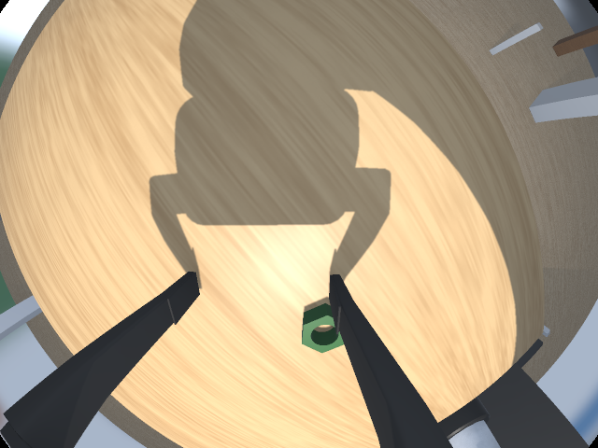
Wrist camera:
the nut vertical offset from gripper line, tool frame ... 3.5 cm down
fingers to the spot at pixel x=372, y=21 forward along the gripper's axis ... 0.6 cm
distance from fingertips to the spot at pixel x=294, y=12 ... 16.7 cm
